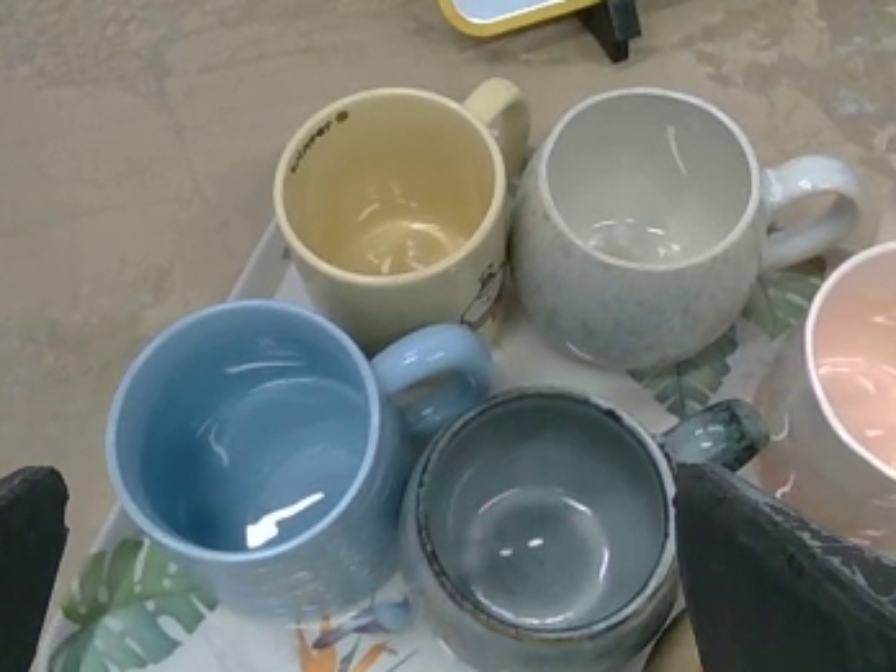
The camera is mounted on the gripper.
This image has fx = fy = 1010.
depth to the yellow cup at (390, 196):
0.40 m.
the grey-blue cup at (539, 505) horizontal offset from tool tip:
Right by 0.05 m.
fingertips to the light blue cup at (263, 441):
0.26 m.
